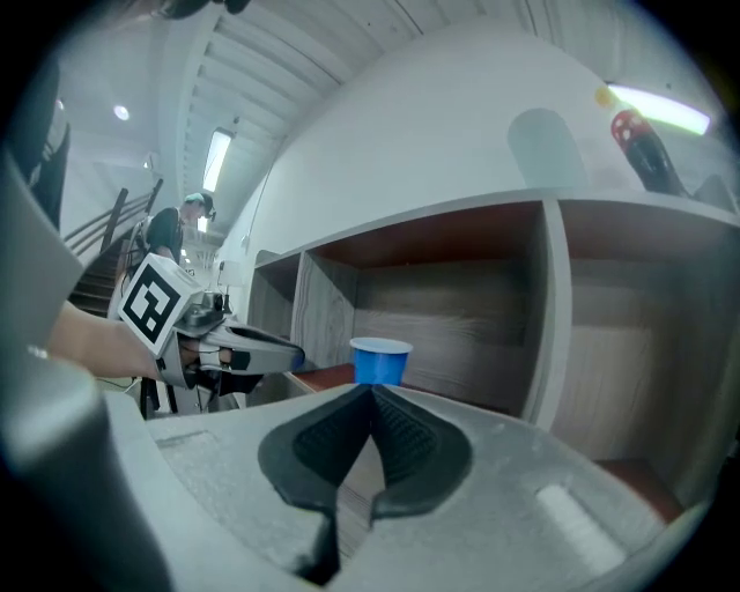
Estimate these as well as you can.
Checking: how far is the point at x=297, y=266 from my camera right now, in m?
Approximately 0.383 m
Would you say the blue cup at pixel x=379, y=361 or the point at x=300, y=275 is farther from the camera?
The point at x=300, y=275
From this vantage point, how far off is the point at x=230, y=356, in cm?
Approximately 13.0 cm
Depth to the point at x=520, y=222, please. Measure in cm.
Approximately 11.8 cm
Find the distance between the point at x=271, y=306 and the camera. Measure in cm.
Approximately 50.8 cm
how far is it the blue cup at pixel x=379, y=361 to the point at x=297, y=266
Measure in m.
Approximately 0.306 m
